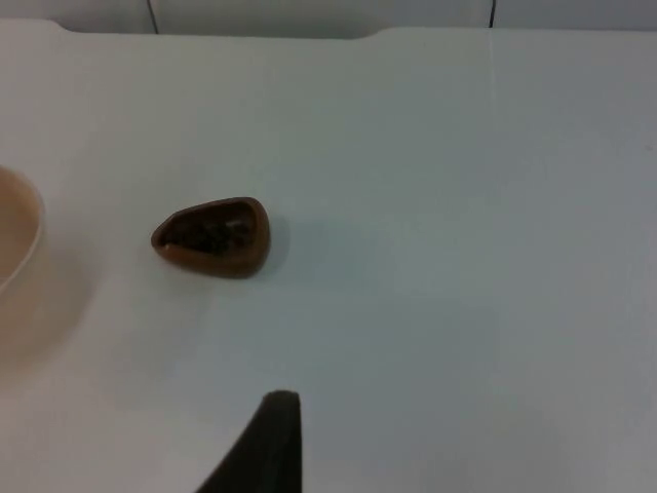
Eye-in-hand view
In the real scene, the surface at (x=474, y=44) and the cup at (x=213, y=236) are separated by 39.0 cm, point to point.
For the surface at (x=414, y=166) versus the surface at (x=454, y=417), the deeper object is the surface at (x=414, y=166).
The cup at (x=213, y=236) is at a depth of 51.3 cm.
In this photo, of the surface at (x=56, y=220) and the surface at (x=474, y=44), the one closer to the camera is the surface at (x=56, y=220).
